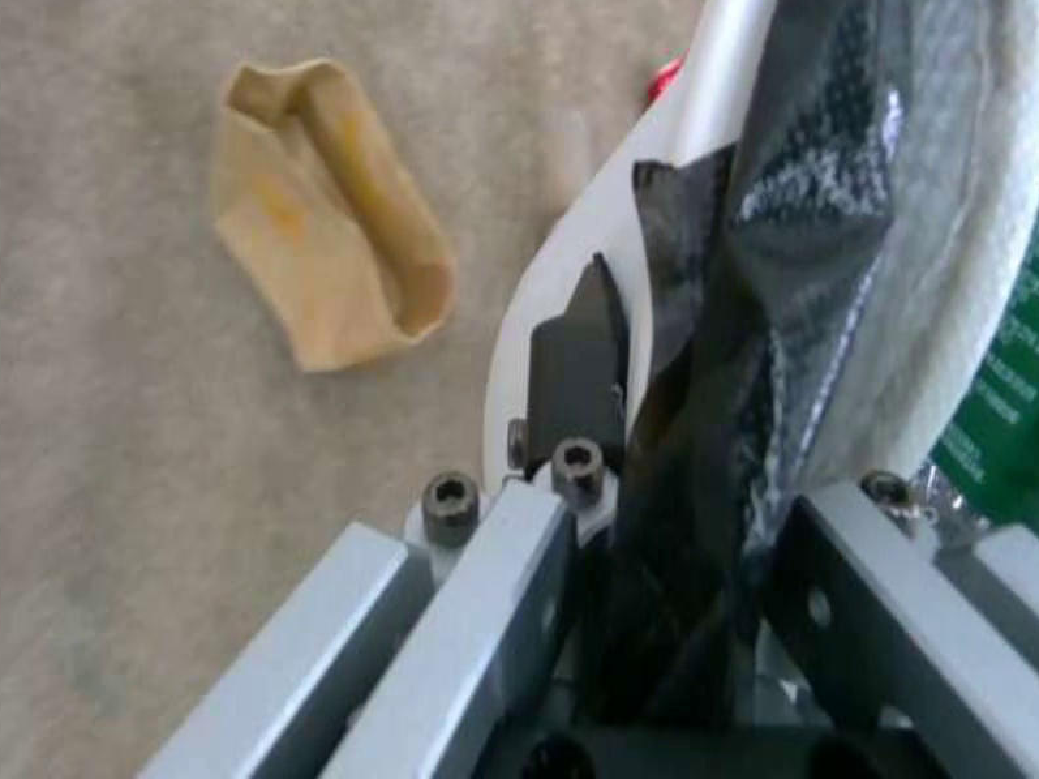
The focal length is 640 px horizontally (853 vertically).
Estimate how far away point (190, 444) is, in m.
0.42
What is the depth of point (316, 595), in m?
0.07
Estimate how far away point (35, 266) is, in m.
0.39
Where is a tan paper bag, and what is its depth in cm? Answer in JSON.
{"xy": [323, 213], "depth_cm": 43.7}
